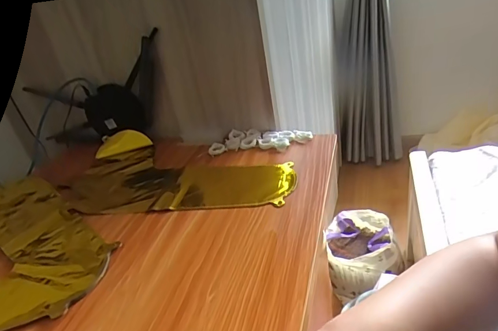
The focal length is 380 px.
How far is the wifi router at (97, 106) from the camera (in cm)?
71.9
